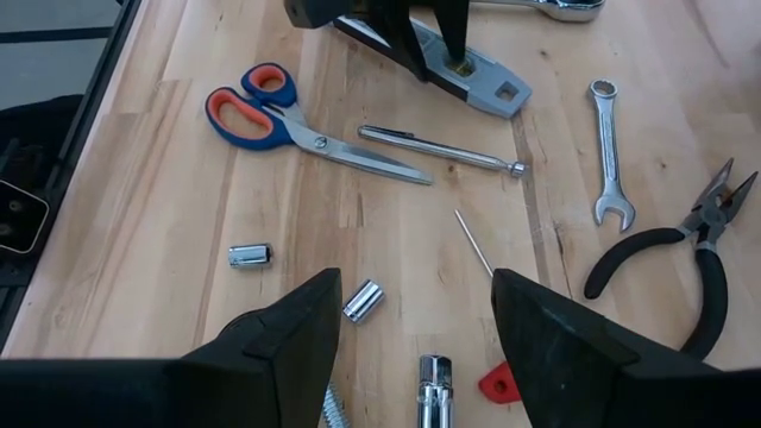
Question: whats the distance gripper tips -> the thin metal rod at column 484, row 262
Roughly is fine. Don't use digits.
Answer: Sixteen centimetres

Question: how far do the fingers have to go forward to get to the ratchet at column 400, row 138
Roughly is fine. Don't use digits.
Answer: Twenty centimetres

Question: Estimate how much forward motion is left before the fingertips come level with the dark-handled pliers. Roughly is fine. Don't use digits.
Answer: Fifteen centimetres

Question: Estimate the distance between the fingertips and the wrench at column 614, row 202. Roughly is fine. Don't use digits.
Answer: Twenty-two centimetres

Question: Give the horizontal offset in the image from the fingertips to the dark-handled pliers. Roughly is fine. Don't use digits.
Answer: Twenty-one centimetres to the right

